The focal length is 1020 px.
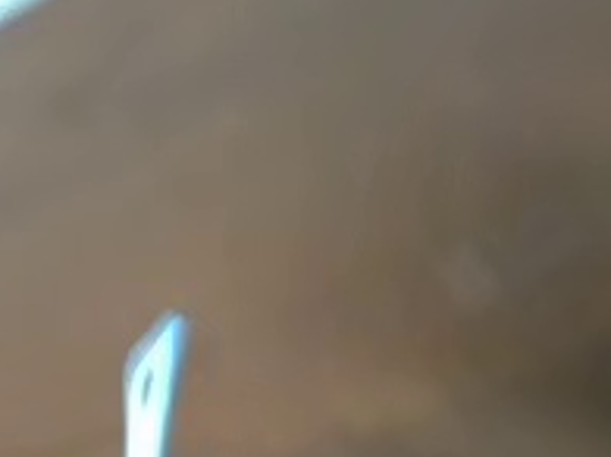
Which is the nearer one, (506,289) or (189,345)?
(506,289)

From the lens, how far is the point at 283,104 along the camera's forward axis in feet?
1.615

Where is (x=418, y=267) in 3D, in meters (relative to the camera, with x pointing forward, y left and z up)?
(0.425, -0.043, -0.016)

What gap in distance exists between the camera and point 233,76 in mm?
512

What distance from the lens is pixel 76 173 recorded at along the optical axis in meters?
0.516

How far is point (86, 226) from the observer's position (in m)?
0.497

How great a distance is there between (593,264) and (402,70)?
0.131 meters

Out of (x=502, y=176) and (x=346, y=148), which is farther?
(x=346, y=148)

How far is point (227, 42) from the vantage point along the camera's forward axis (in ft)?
1.729

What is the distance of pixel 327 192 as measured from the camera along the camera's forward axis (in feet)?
1.502

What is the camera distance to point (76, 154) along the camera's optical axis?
522 millimetres

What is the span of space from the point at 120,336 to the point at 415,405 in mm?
139

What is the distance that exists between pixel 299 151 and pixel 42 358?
0.153 metres

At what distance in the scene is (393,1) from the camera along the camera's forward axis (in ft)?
1.645

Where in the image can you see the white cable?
(148, 408)

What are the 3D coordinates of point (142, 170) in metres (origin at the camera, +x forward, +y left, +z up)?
(0.501, 0.082, 0.029)

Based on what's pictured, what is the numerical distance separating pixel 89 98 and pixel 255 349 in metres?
0.191

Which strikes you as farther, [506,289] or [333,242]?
[333,242]
